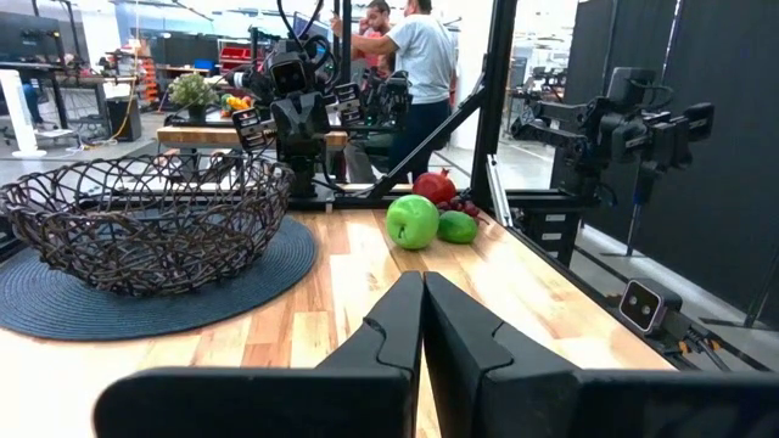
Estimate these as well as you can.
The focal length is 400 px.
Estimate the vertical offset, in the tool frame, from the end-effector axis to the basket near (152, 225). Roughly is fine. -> 7cm down
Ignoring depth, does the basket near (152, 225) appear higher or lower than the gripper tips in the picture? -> higher
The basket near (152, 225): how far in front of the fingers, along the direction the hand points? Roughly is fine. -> 25cm
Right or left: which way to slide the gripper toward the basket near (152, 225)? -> left
